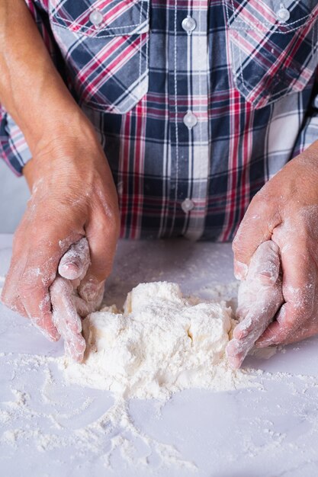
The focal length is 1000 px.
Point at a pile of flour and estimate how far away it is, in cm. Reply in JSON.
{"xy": [157, 346], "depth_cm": 82.5}
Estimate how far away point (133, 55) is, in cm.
96.9
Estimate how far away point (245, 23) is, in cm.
95.8
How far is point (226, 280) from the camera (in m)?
0.980
